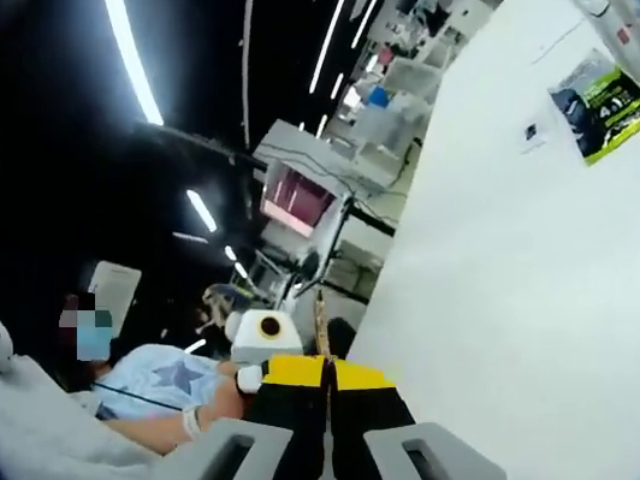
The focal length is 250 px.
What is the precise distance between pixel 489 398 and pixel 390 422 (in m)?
0.17

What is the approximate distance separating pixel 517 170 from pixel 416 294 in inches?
9.23

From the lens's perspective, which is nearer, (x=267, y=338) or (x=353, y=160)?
(x=267, y=338)

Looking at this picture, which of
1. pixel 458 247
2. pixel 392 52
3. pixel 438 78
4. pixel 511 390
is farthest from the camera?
pixel 392 52

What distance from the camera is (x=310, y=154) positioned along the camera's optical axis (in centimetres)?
459.5

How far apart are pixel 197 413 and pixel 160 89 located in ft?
8.99

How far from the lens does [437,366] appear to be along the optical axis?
23.6cm

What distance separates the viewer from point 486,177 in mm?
309

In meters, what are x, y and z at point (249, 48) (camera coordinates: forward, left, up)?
(2.518, 0.916, 2.477)

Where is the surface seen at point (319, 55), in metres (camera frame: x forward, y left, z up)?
(4.230, 0.022, 3.777)

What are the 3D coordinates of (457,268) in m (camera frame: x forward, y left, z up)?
(0.295, -0.179, -0.037)

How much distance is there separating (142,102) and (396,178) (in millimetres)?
3258

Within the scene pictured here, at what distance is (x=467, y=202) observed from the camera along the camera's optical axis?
1.107ft

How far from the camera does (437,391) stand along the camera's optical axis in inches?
8.33

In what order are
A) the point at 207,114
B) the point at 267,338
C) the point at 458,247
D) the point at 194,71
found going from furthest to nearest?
the point at 207,114 → the point at 194,71 → the point at 458,247 → the point at 267,338

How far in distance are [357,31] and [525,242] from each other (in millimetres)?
5962

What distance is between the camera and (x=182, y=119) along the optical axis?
2.45 metres

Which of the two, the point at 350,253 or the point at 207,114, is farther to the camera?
the point at 207,114

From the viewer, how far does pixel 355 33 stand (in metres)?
4.11

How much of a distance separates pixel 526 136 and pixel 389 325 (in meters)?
0.36

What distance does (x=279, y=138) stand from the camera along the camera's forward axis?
182.97 inches

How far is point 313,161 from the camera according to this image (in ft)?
15.04

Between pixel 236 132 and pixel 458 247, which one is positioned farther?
pixel 236 132
